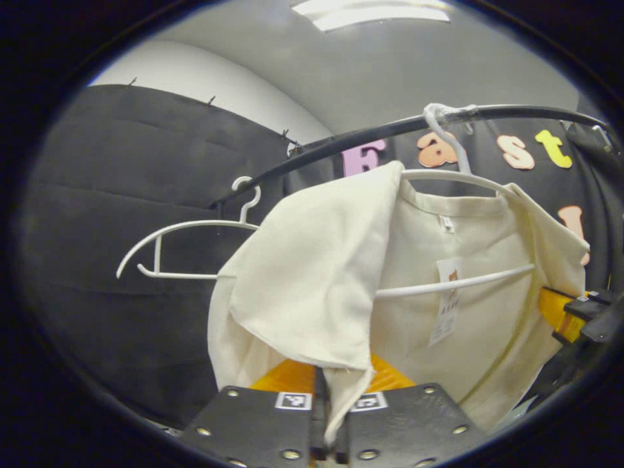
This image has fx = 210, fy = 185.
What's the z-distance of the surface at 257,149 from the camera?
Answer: 1174 millimeters
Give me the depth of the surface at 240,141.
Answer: 1090 millimeters
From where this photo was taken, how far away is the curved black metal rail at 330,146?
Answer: 247 millimeters
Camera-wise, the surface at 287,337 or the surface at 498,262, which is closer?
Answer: the surface at 287,337
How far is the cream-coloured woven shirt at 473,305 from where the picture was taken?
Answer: 160 millimeters
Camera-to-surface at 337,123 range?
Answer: 2475 millimeters
